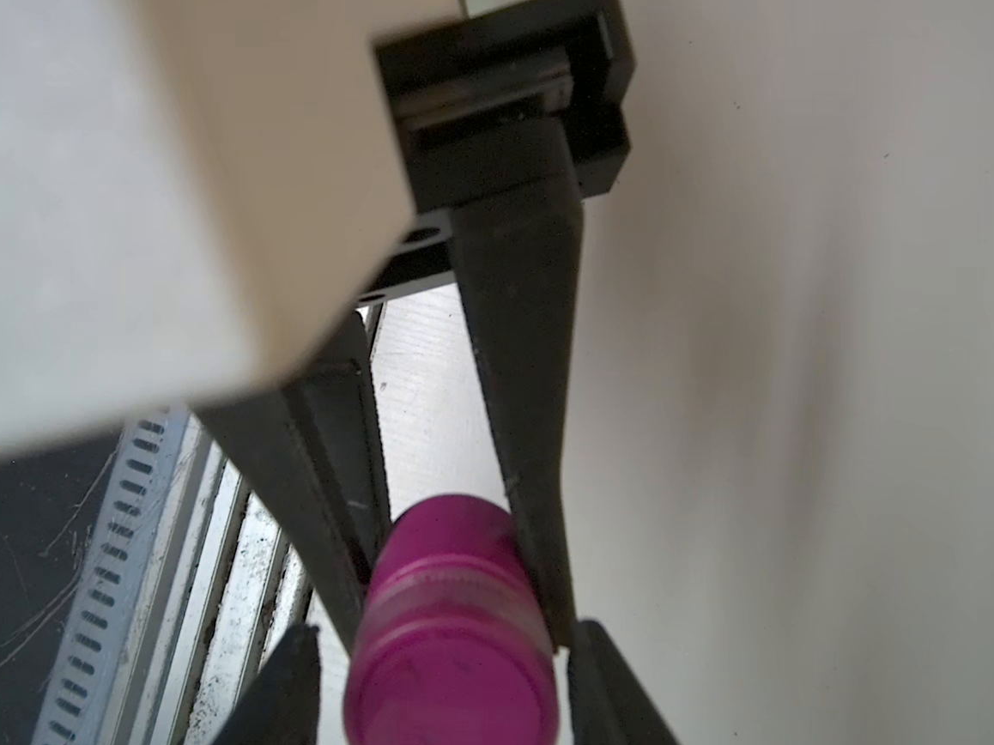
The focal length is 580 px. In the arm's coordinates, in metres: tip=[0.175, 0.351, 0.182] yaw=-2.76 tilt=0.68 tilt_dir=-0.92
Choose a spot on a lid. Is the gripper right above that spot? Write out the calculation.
Lid: at (452, 719)
Where the gripper would land: (435, 665)
Error right in the image: about 0.004 m
Error up in the image: about -0.005 m
Image right, in the arm's axes = (cos(yaw), sin(yaw)) = (cos(-2.76), sin(-2.76)) = (-0.928, -0.372)
Image up, in the arm's axes = (-sin(yaw), cos(yaw)) = (0.372, -0.928)
Move = error right * image right + error up * image up = 0.004 * (-0.928, -0.372) + (-0.005) * (0.372, -0.928) = (-0.006, 0.003) m
Goal = tip + move = (0.175, 0.351) + (-0.006, 0.003) = (0.169, 0.354) m
Distance to move = sqrt((-0.006)^2 + 0.003^2) = 0.007 m
Lined up (within 0.02 m)? 0.007 < 0.02, so yes
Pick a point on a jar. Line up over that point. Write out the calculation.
Jar: at (445, 541)
Where the gripper would land: (435, 665)
Error right in the image: about 0.001 m
Error up in the image: about 0.018 m
Image right, in the arm's axes = (cos(yaw), sin(yaw)) = (cos(-2.76), sin(-2.76)) = (-0.928, -0.372)
Image up, in the arm's axes = (-sin(yaw), cos(yaw)) = (0.372, -0.928)
Move = error right * image right + error up * image up = 0.001 * (-0.928, -0.372) + 0.018 * (0.372, -0.928) = (0.006, -0.017) m
Goal = tip + move = (0.175, 0.351) + (0.006, -0.017) = (0.181, 0.334) m
Distance to move = sqrt(0.006^2 + (-0.017)^2) = 0.018 m
Lined up already (within 0.02 m)? 0.018 < 0.02, so yes
